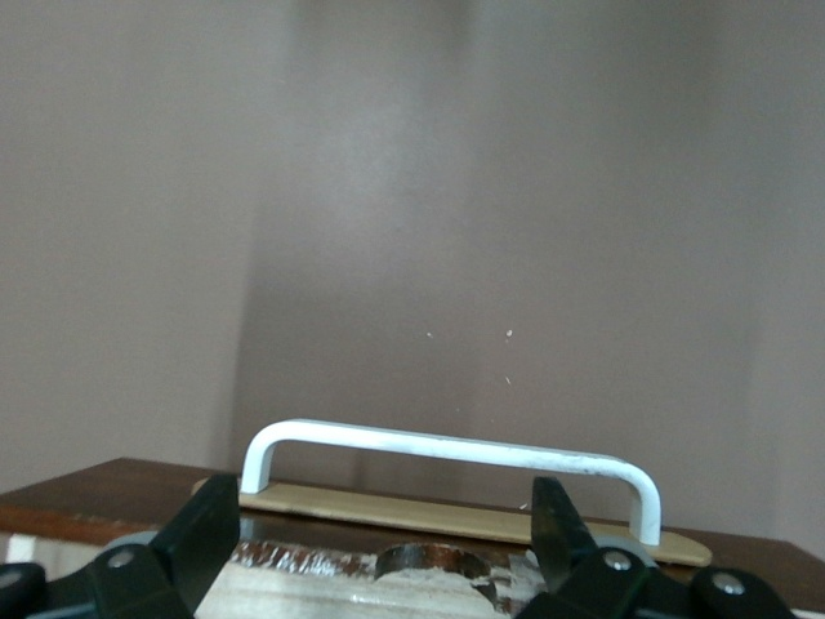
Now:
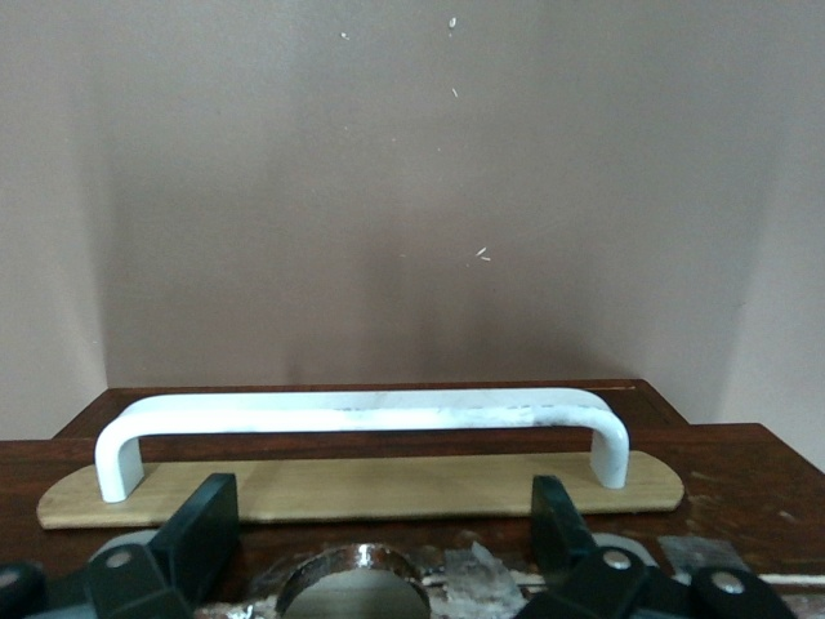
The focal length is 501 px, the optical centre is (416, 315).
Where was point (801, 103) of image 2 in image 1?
[787, 415]
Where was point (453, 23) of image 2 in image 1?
[509, 333]
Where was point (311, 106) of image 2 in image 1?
[398, 378]
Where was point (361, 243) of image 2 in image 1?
[422, 486]
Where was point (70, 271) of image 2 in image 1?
hidden
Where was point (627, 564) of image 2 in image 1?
on the gripper
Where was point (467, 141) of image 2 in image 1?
[515, 415]
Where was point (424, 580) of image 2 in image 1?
moved
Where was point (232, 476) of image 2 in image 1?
on the gripper
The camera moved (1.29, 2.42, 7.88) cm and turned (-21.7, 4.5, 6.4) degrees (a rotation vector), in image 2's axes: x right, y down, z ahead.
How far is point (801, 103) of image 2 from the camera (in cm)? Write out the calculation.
In image 1: (787, 415)
Lens distortion: small
With the camera's turn undone = (787, 415) rotated by (21.7, -4.5, -6.4) degrees = (731, 184)
Disparity in y = 184 - 103 = 81 px
Pixels from centre = 184 - 315 = -131 px
Depth = (focal length * move down - pixels from centre * move ahead) / disparity = (501 * 2.42 - (-131) * 7.88) / 81 = (1212.42 - (-1032.28)) / 81 = 2244.7 / 81 = 27.7 cm
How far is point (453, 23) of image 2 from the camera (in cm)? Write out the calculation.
In image 1: (509, 333)
Lens distortion: small
With the camera's turn undone = (509, 333) rotated by (21.7, -4.5, -6.4) degrees = (463, 128)
Disparity in y = 128 - 23 = 105 px
Pixels from centre = 128 - 315 = -187 px
Depth = (focal length * move down - pixels from centre * move ahead) / disparity = (501 * 2.42 - (-187) * 7.88) / 105 = (1212.42 - (-1473.56)) / 105 = 2685.98 / 105 = 25.6 cm
